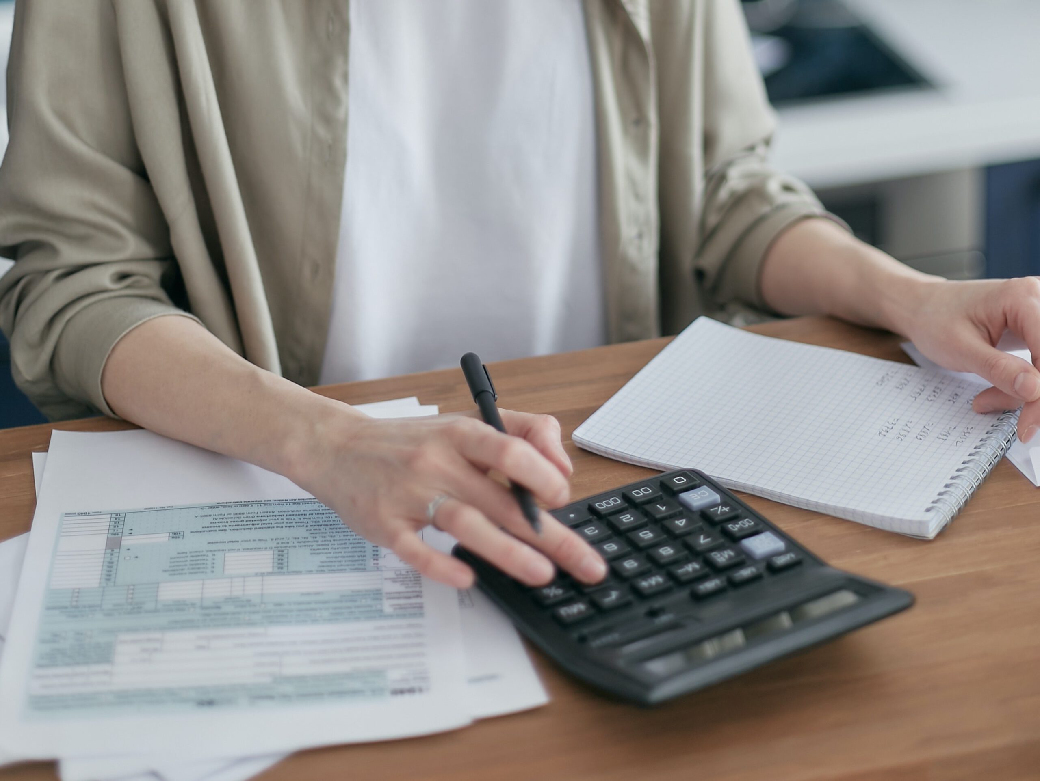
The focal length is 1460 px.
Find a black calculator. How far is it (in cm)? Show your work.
Location: (684, 591)
Opposite edges: (485, 591), (906, 591)
Span in the image = 906 - 485 = 421 px
Real span ≈ 17.1 cm
Distance = focal length · real span / span in the image = 1460 · 17.1 / 421 = 59.3 cm
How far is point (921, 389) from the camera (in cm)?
77.1
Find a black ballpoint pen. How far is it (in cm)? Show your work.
Location: (495, 421)
Opposite edges: (468, 352), (539, 533)
Span in the image = √((539 - 468)² + (533 - 352)²) = 194 px
Real span ≈ 9.1 cm
Distance = focal length · real span / span in the image = 1460 · 9.1 / 194 = 68.5 cm
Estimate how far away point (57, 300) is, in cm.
81.6
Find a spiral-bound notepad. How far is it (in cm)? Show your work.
Location: (807, 427)
Opposite edges: (614, 396), (997, 458)
Span in the image = √((997 - 614)² + (458 - 396)²) = 388 px
Real span ≈ 19.7 cm
Distance = focal length · real span / span in the image = 1460 · 19.7 / 388 = 74.1 cm
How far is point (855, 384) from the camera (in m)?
0.779
